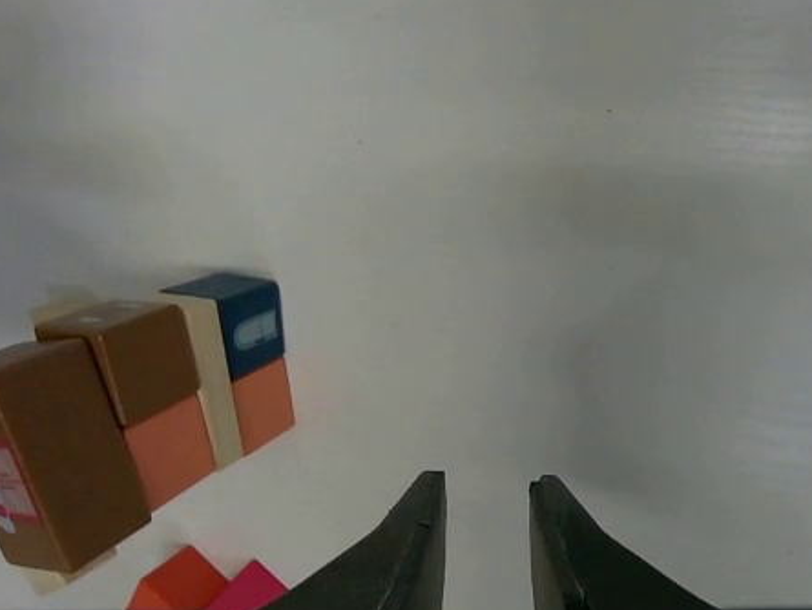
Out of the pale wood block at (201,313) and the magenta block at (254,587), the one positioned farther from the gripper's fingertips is the magenta block.
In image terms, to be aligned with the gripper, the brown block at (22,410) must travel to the right.
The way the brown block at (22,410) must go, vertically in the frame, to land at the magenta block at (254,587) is down.
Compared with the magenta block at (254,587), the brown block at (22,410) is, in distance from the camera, closer.
